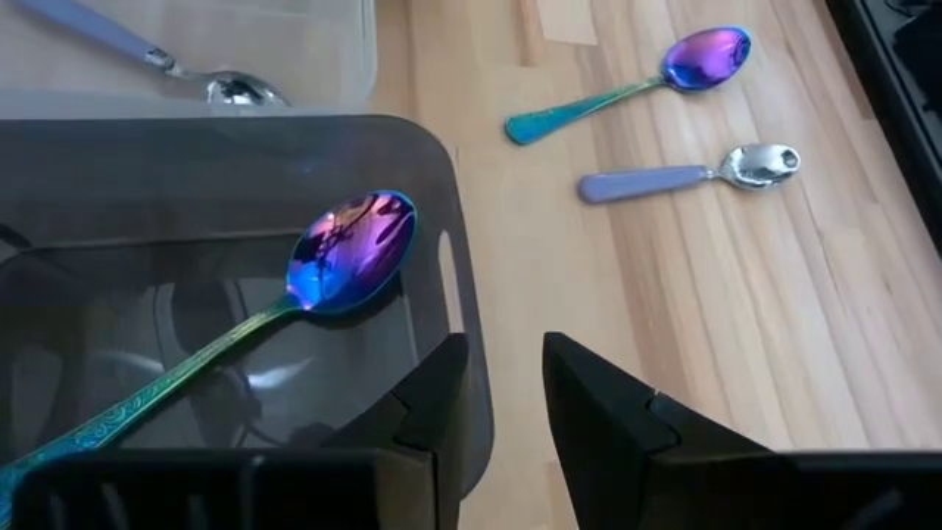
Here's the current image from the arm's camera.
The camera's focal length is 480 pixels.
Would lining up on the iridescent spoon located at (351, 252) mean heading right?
no
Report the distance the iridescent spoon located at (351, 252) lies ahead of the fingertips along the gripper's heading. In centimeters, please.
about 9.3cm
